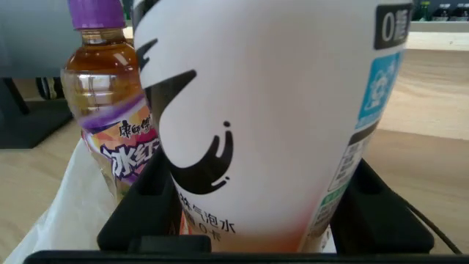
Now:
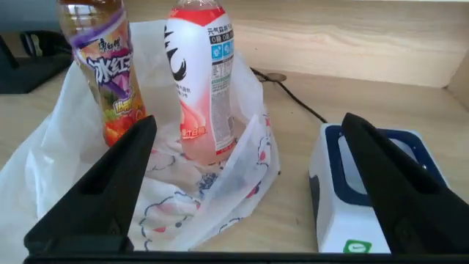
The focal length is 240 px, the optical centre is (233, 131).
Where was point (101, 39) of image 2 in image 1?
[123, 122]
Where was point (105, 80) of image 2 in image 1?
[126, 172]
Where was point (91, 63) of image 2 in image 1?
[106, 153]
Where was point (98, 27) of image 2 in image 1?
[120, 105]
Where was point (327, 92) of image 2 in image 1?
[392, 155]
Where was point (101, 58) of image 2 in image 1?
[122, 146]
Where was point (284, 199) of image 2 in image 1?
out of view
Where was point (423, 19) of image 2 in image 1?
out of view
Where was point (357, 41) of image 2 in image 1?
[428, 93]
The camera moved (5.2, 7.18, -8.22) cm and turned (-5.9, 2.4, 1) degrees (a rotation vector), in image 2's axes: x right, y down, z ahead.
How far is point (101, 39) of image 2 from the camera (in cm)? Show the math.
Same point in image 1: (123, 122)
Lens distortion: small
With the camera's turn undone = (123, 122) rotated by (5.9, -2.4, -1) degrees = (109, 99)
Disparity in y = 99 - 39 = 60 px
Pixels from centre = 99 - 131 = -32 px
Depth = (focal length * move down - pixels from centre * move ahead) / disparity = (240 * 7.18 - (-32) * (-8.22)) / 60 = (1723.2 - 263.04) / 60 = 1460.16 / 60 = 24.3 cm
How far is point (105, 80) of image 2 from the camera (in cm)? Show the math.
Same point in image 1: (126, 172)
Lens distortion: small
With the camera's turn undone = (126, 172) rotated by (5.9, -2.4, -1) degrees = (116, 149)
Disparity in y = 149 - 80 = 69 px
Pixels from centre = 149 - 131 = 18 px
Depth = (focal length * move down - pixels from centre * move ahead) / disparity = (240 * 7.18 - 18 * (-8.22)) / 69 = (1723.2 - (-147.96)) / 69 = 1871.16 / 69 = 27.1 cm
